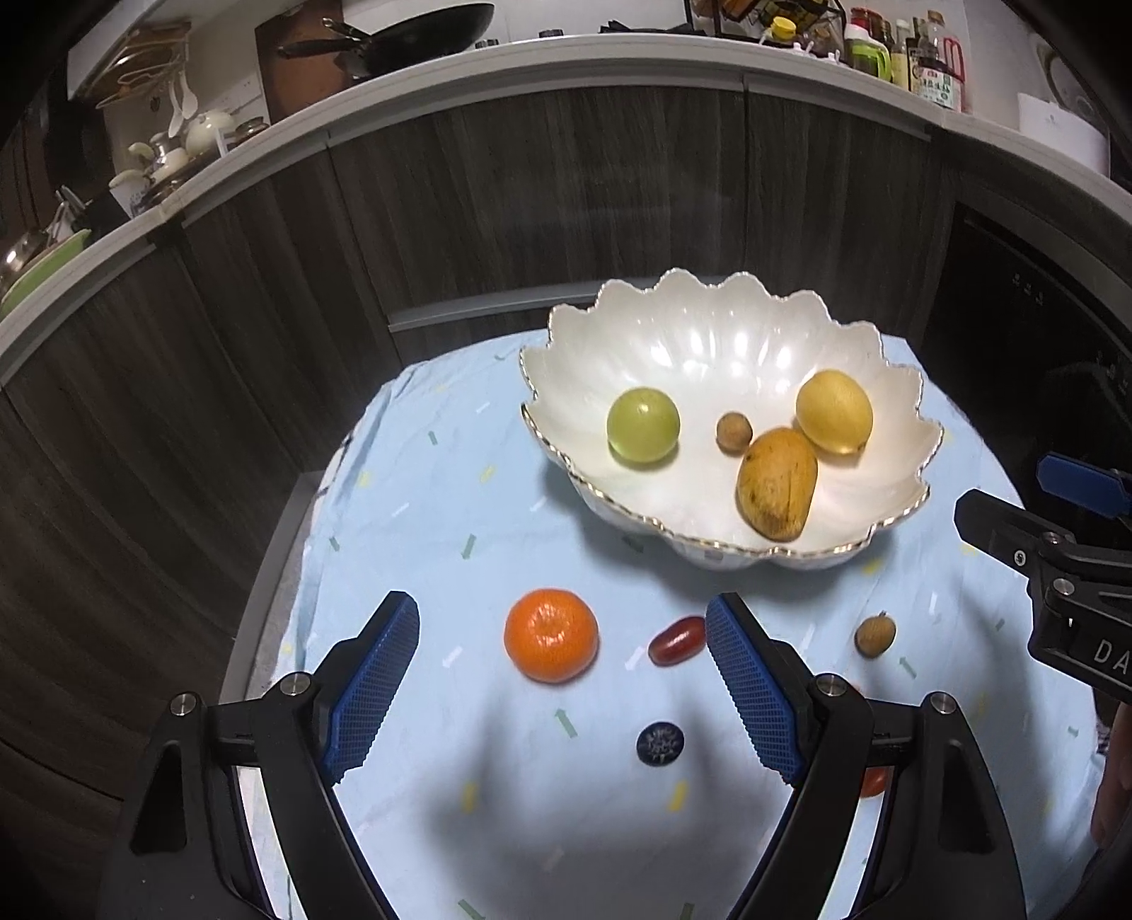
Prompt: In photo terms, if a rope tied to the mango is pulled rightwards, does the mango move toward the centre or away from the centre?
Response: Away from the centre

Prompt: Would the mango sit on the right once the photo is rotated through 180 degrees?
Response: No

Prompt: If you covered the right half of this photo with your hand, would most of the lemon still be visible?
Response: No

Prompt: If the robot visits the green fruit near (642, 425) first and then the lemon, which way does it travel between them, left or right?
Response: Right

